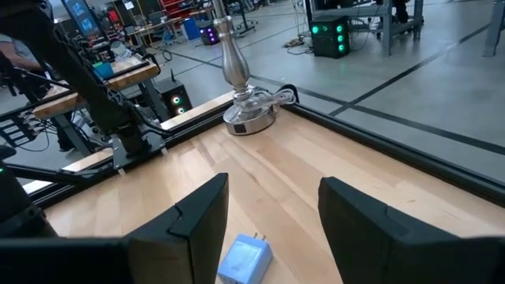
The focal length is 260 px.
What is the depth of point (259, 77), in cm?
360.9
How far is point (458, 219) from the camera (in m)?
0.29
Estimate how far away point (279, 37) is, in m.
5.15
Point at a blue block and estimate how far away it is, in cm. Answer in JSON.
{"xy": [248, 259], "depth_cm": 29.6}
